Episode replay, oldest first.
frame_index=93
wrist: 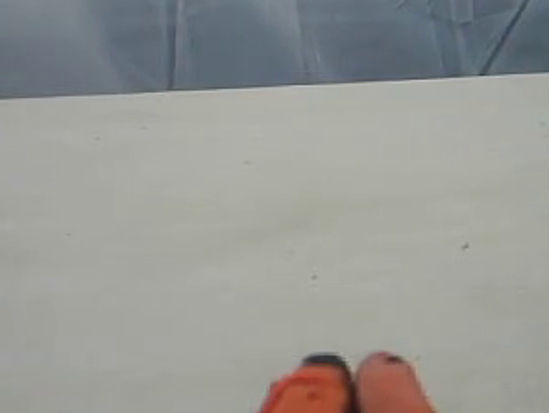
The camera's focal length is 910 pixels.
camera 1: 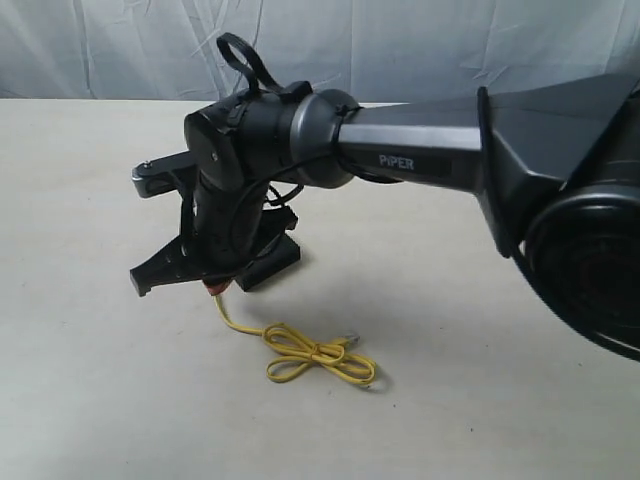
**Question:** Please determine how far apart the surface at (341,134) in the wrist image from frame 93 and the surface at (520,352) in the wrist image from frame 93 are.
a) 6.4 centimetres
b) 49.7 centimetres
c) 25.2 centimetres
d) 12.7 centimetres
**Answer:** c) 25.2 centimetres

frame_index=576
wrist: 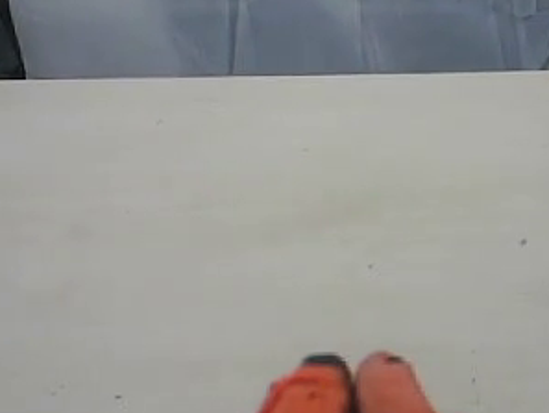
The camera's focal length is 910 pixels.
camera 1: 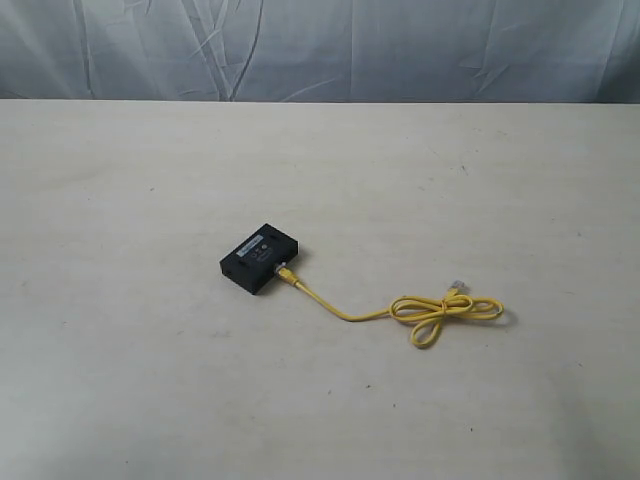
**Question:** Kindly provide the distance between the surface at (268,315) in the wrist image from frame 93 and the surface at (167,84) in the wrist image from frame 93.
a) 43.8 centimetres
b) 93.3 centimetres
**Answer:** a) 43.8 centimetres

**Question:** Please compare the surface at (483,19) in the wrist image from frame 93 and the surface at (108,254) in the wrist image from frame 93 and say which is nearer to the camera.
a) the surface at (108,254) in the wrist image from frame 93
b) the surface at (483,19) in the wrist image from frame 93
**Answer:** a) the surface at (108,254) in the wrist image from frame 93

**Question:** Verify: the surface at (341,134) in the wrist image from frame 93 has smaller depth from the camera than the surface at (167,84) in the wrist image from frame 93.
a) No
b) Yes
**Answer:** b) Yes

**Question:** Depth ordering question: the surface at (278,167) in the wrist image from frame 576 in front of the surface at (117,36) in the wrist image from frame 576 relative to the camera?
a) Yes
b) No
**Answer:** a) Yes

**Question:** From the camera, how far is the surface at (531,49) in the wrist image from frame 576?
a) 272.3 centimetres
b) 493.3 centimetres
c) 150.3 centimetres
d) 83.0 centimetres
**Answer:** d) 83.0 centimetres

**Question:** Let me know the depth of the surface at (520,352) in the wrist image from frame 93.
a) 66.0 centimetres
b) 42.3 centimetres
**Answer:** b) 42.3 centimetres

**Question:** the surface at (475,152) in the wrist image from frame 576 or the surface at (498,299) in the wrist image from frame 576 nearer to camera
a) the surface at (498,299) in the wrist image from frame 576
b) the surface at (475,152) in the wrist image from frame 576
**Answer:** a) the surface at (498,299) in the wrist image from frame 576

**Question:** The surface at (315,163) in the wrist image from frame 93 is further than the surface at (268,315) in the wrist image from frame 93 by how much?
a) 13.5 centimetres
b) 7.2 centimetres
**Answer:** a) 13.5 centimetres

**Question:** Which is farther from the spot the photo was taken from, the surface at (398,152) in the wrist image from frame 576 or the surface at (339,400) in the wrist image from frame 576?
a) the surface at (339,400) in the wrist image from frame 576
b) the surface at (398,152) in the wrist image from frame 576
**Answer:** b) the surface at (398,152) in the wrist image from frame 576

